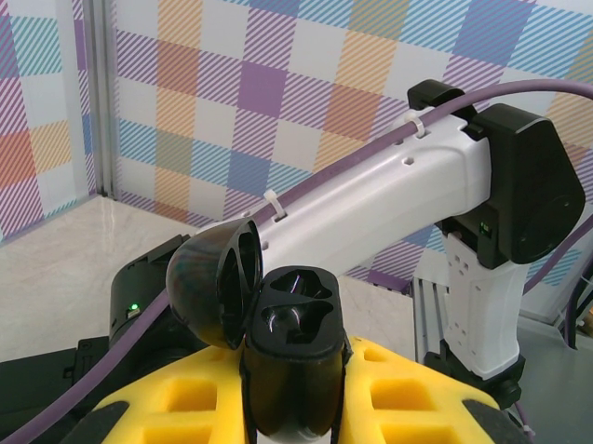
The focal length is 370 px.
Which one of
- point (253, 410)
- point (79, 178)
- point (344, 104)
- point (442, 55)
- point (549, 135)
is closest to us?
point (253, 410)

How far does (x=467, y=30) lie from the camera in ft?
1.89

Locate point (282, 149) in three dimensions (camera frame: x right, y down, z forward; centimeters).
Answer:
(-2.8, -14.6, 73.8)

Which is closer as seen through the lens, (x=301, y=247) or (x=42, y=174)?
(x=301, y=247)

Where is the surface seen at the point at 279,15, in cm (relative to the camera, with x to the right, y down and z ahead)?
(-2.9, -35.8, 63.0)

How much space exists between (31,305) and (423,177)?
56.8cm

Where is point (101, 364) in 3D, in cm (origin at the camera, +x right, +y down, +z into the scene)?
(-9.2, 6.7, 16.9)

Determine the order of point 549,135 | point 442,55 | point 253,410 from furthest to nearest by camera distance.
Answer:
point 442,55, point 549,135, point 253,410

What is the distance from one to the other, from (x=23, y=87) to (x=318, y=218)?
2.171 ft

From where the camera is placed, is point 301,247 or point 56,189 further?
point 56,189

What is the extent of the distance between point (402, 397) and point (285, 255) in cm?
13.0

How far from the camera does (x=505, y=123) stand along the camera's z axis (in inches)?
7.56

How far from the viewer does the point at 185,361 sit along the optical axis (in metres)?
0.08

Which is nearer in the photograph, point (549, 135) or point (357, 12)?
point (549, 135)

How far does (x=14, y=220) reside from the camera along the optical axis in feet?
2.15

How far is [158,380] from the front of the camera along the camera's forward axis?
6.9 centimetres

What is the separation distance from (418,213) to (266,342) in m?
0.17

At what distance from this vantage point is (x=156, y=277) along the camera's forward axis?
0.21 m

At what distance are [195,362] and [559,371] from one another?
763 millimetres

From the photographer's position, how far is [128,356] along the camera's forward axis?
180mm

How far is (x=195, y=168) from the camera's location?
80.5cm

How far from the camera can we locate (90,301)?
54.5cm

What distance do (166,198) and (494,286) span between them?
73.9cm
